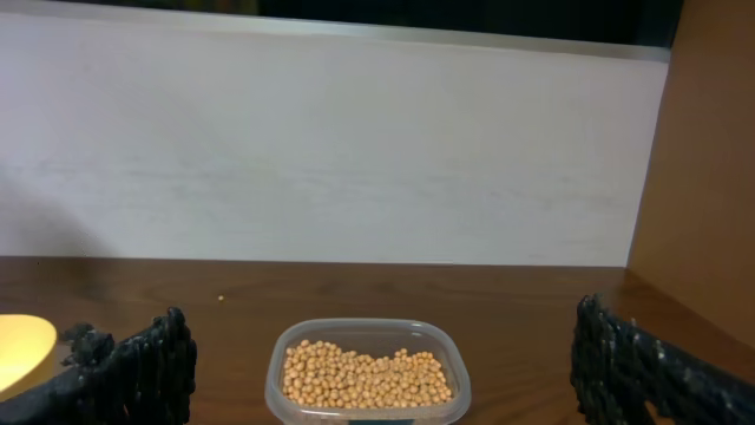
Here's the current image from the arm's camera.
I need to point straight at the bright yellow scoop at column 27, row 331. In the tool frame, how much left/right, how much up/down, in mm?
It's 287 millimetres to the left and 150 millimetres down.

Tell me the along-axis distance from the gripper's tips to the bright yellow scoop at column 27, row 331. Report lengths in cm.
17.0 centimetres more.

